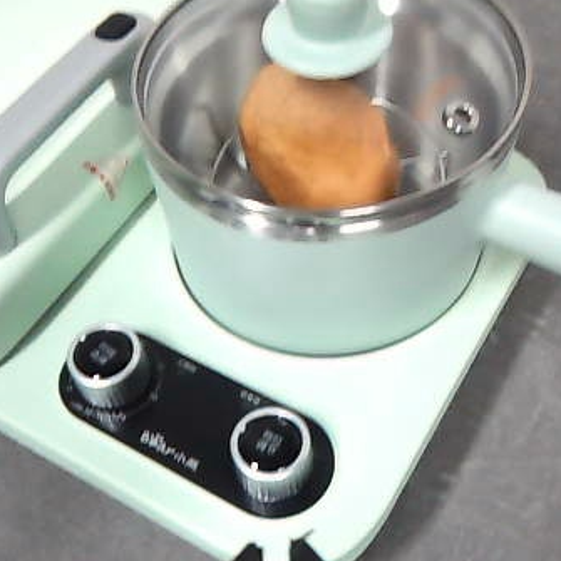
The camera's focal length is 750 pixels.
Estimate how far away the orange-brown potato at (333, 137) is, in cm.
30.9
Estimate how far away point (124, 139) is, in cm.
37.4
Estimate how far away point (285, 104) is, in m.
0.305
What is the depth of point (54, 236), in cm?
35.1
